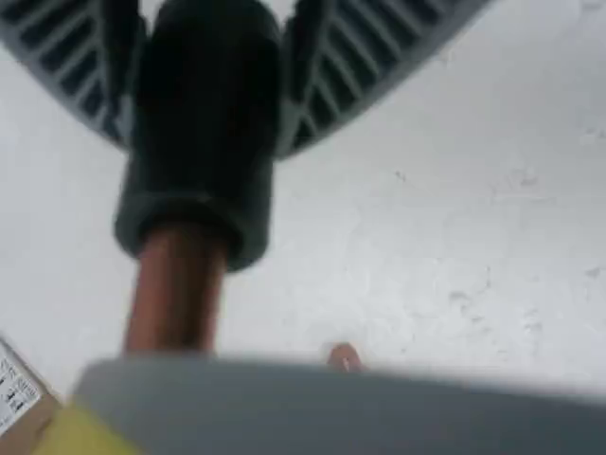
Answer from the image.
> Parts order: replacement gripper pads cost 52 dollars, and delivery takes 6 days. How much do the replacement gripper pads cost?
The replacement gripper pads cost 52 dollars.
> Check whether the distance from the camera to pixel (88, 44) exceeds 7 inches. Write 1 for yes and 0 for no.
0
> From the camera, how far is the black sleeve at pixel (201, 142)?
~3.6 inches
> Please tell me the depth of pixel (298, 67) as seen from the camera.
~3.8 inches
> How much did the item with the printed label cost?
I can't tell what it cost from this photo.
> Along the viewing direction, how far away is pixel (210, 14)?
~4.1 inches
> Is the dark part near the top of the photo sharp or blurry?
Blurry
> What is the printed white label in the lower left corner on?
The label is on a brown object that looks like cardboard.
